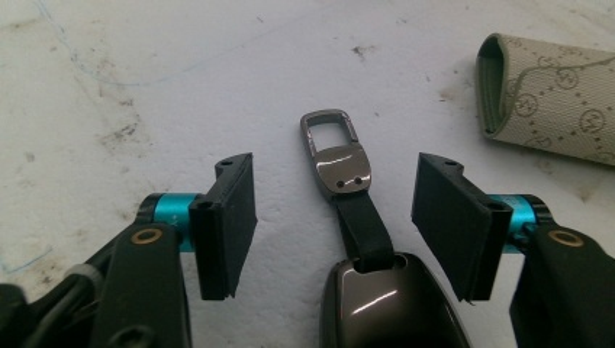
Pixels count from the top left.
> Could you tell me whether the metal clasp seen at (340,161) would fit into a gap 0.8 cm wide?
no
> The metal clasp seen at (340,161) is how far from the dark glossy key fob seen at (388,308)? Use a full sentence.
The Euclidean distance from the dark glossy key fob seen at (388,308) to the metal clasp seen at (340,161) measures 5.9 cm.
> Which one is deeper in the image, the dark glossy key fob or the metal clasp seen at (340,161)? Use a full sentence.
When the metal clasp seen at (340,161) and the dark glossy key fob are compared by camera distance, the farther is the metal clasp.
